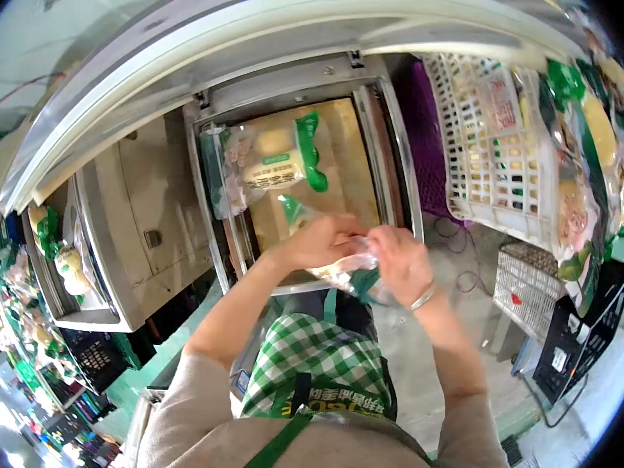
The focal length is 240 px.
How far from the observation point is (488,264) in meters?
1.118

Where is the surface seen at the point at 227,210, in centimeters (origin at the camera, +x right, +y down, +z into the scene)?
(-17.7, -5.1, 48.4)

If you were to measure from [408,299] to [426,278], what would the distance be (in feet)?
0.118

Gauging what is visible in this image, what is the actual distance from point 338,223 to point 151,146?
0.480m

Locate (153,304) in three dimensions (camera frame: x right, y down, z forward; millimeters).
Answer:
(-302, 137, 373)

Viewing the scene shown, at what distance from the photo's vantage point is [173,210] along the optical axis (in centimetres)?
51.6

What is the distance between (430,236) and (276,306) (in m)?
0.808

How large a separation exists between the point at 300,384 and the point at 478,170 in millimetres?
519

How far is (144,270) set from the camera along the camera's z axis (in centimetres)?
37.9

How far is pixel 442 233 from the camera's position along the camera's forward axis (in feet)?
3.414

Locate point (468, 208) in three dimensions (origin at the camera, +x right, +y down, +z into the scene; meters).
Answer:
(0.303, -0.047, 0.390)

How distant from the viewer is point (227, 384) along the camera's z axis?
10.79 inches

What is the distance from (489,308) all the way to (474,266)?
378 millimetres

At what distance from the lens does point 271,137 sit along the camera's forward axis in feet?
1.573

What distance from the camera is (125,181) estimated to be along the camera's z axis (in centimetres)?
36.3

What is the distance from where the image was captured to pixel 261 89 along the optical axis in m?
0.402

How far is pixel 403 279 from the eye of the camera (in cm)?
28.1

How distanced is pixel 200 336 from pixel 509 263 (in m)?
1.427
